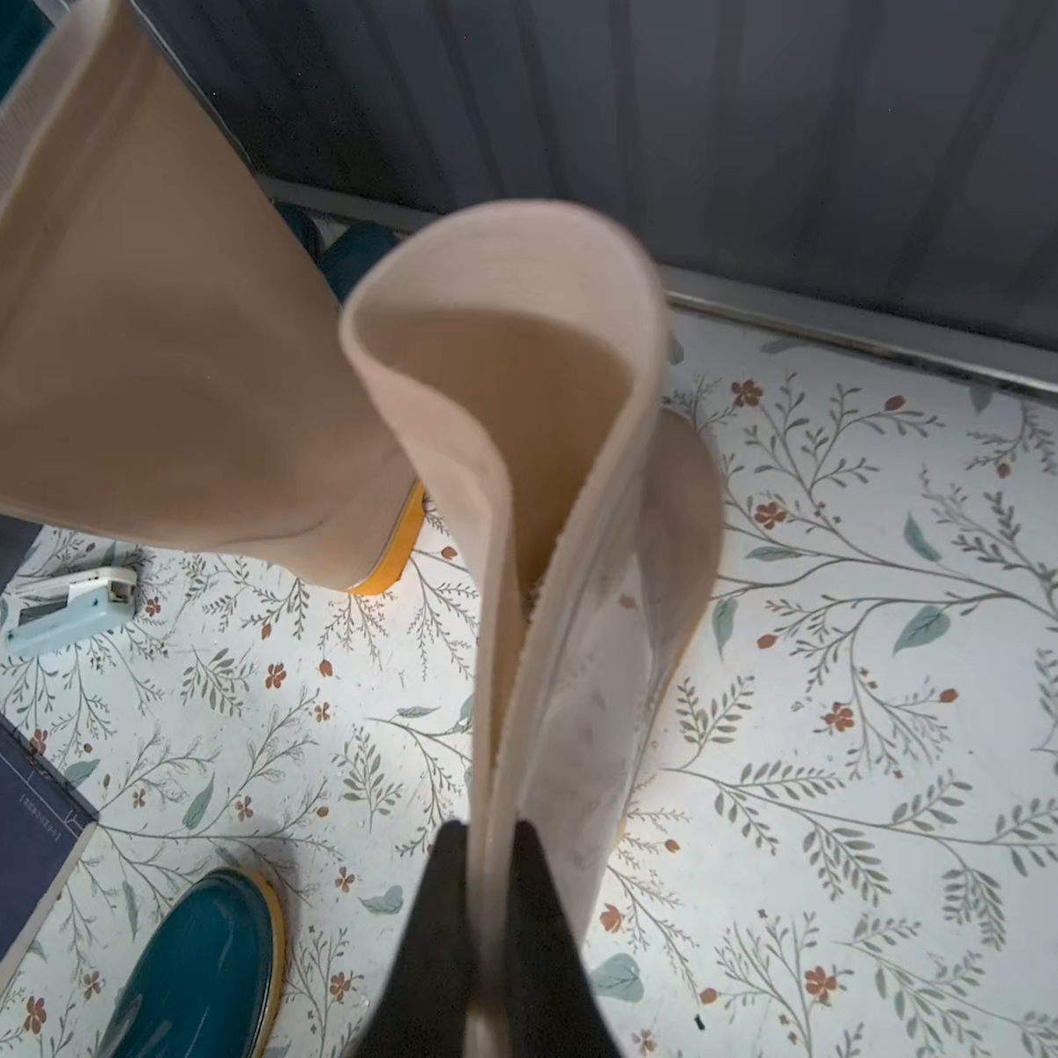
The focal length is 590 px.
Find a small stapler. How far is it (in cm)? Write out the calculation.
Location: (73, 604)
Opposite edges: (66, 574), (79, 640)
Size in the image = sqrt((79 - 66)^2 + (640 - 574)^2) = 67 px
Actual size ≈ 4.9 cm
Distance = focal length * actual size / size in the image = 590 * 4.9 / 67 = 43.1 cm
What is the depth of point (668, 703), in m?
0.328
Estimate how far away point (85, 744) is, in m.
0.436
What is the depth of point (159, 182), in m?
0.212
